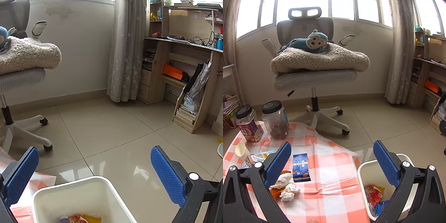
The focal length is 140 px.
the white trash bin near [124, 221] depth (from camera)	27.7 centimetres.
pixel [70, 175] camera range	65.0 centimetres.
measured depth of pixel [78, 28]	113.2 centimetres.
